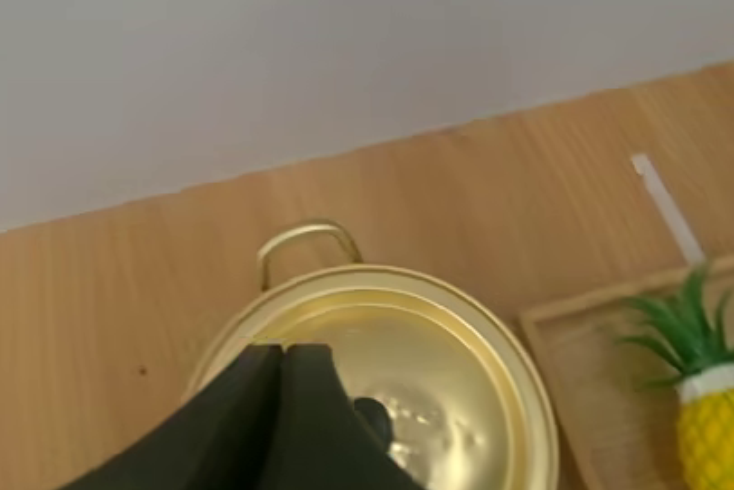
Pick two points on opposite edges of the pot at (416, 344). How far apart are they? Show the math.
Physical span ≈ 15.8 cm
Edge pixels: (252, 303), (557, 448)
Span in pixels = √((557 - 252)² + (448 - 303)²) = 338 px
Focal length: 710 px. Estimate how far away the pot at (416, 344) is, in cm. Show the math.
Distance from the camera = focal length × physical span / span in pixels = 710 × 15.8 / 338 = 33.2 cm
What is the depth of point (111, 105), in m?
0.38
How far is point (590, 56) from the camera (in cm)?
47.1
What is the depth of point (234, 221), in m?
0.46
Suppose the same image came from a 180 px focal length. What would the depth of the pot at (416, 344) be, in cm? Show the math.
Distance from the camera = focal length × physical span / span in pixels = 180 × 15.8 / 338 = 8.4 cm
